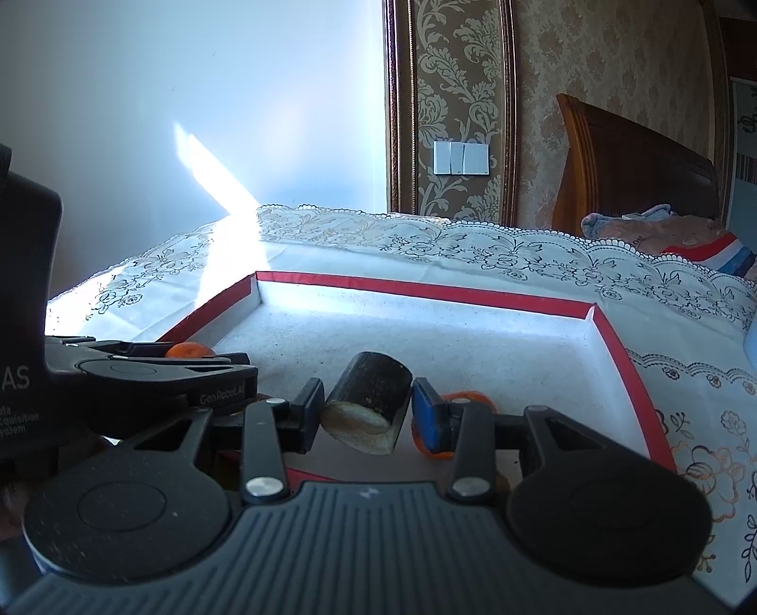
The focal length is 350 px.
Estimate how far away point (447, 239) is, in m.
0.51
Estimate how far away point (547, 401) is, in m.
0.20
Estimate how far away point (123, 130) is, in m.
0.66
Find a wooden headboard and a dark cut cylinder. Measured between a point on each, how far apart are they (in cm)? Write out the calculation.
Wooden headboard: at (621, 167), depth ≈ 99.2 cm
Dark cut cylinder: at (364, 413), depth ≈ 11.7 cm
Difference across the image ≈ 108.0 cm
Depth difference = 99.2 - 11.7 = 87.5 cm
Total distance = √(difference across the image² + depth difference²) = √(108.0² + 87.5²) = 139.0 cm
